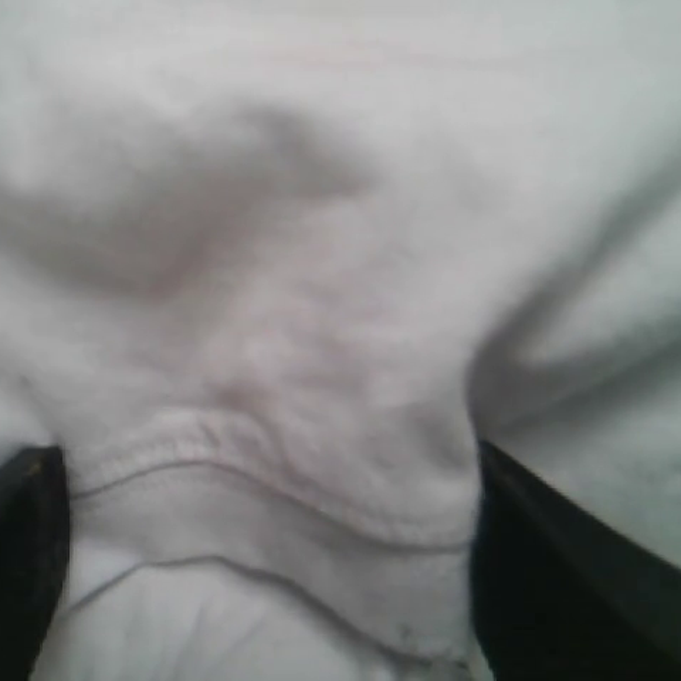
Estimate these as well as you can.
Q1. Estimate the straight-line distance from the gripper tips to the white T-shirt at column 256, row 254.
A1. About 0.042 m from the white T-shirt at column 256, row 254.

